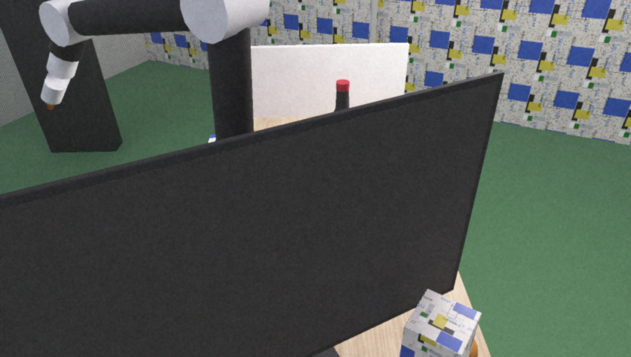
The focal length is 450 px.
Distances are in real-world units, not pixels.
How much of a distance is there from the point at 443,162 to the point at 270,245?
0.240m

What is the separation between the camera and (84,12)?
680 mm

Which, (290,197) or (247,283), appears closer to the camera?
(290,197)

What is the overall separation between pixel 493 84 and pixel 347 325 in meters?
0.383

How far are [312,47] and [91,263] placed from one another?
1.106m

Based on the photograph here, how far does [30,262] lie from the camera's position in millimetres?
372

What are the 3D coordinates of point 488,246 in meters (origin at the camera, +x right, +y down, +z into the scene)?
(0.789, 0.311, 2.033)

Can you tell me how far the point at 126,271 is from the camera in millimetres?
421

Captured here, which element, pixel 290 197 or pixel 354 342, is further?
pixel 354 342

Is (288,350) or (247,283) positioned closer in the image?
(247,283)

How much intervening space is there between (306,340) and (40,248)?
0.368m

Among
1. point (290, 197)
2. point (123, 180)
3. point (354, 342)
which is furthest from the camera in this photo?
point (354, 342)

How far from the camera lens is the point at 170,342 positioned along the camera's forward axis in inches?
19.51

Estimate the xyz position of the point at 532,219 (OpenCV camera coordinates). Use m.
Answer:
(1.062, 0.202, 2.183)

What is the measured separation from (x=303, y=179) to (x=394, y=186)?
0.131 meters

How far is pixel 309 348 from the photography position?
2.067 feet

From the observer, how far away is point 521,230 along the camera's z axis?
6.960 feet

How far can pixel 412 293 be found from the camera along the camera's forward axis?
68.7 cm

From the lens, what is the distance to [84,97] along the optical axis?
8.434ft

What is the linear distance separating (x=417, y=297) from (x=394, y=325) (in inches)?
5.38

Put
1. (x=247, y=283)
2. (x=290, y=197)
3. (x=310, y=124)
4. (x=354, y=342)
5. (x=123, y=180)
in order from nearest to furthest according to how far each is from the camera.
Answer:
(x=123, y=180) < (x=310, y=124) < (x=290, y=197) < (x=247, y=283) < (x=354, y=342)

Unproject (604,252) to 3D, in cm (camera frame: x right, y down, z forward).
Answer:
(129.1, 33.1, 199.0)

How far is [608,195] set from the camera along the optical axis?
233.2 centimetres
